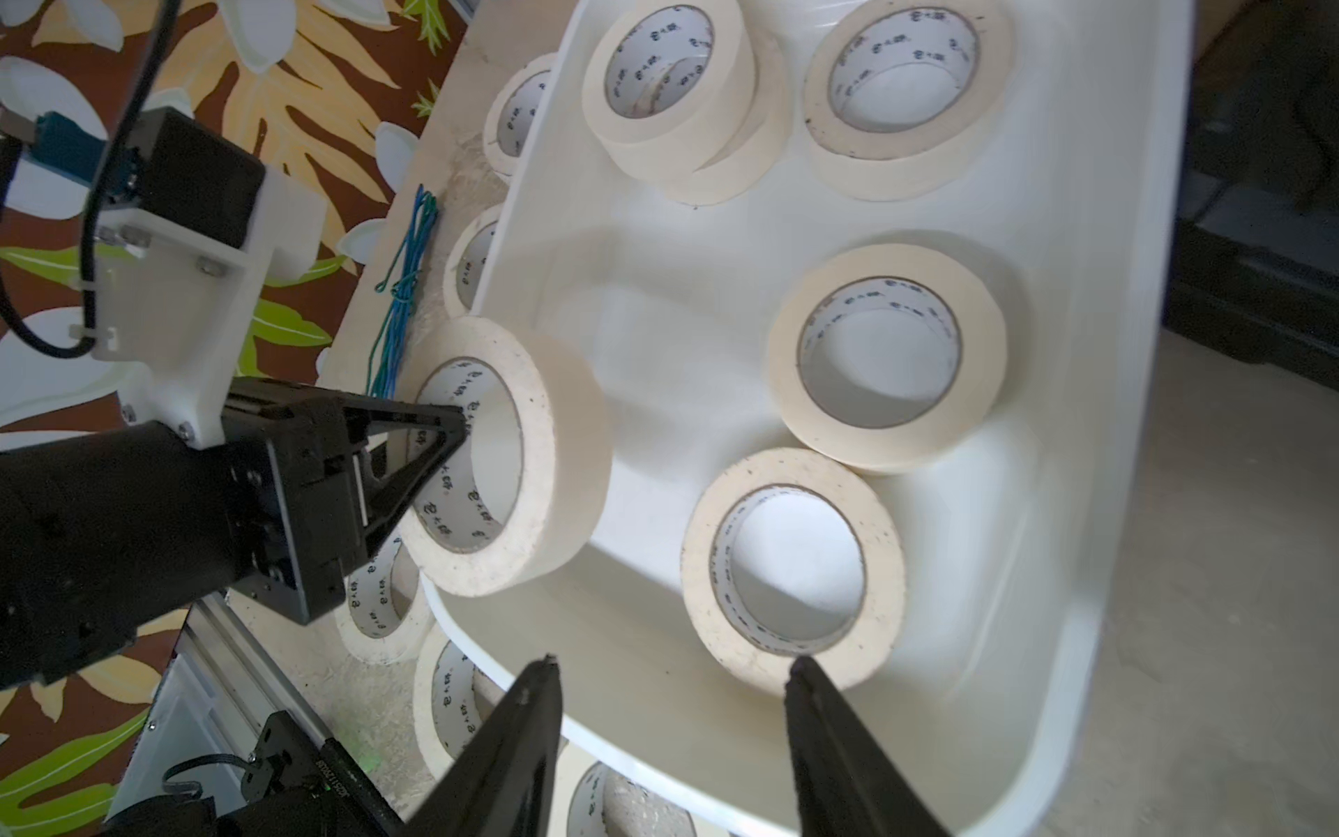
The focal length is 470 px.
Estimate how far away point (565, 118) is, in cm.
33.4
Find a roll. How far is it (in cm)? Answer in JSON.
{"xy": [950, 341], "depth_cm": 25.3}
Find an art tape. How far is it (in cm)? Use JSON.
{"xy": [667, 85], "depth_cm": 35.7}
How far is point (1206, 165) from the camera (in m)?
0.179
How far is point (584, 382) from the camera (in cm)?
21.2
